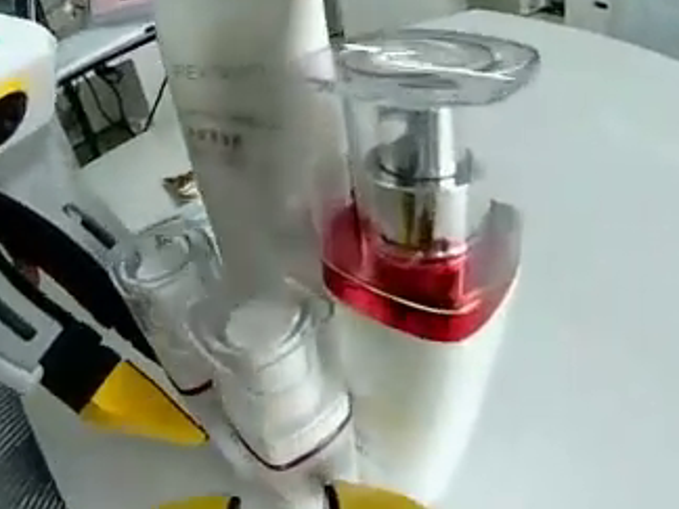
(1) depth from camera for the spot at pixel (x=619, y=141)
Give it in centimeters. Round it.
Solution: 38
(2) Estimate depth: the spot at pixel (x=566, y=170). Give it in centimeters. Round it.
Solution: 34
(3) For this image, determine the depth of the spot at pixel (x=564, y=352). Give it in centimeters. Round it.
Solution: 21
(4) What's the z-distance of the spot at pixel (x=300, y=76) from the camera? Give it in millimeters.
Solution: 80
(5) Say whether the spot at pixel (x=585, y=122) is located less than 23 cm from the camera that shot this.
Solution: No.
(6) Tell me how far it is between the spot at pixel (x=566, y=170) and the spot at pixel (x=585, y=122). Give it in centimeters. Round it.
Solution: 13
